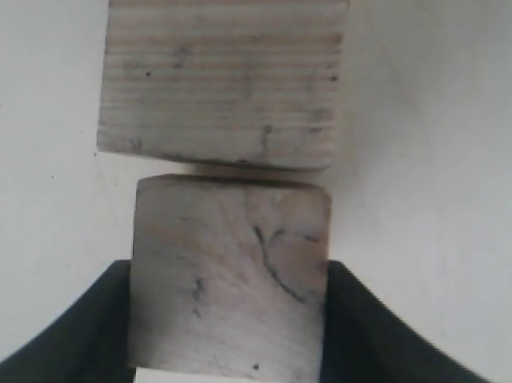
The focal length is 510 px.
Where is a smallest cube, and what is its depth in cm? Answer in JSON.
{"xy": [228, 271], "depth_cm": 9.5}
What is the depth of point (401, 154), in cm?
14.5
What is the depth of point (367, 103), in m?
0.15
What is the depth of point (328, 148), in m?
0.10
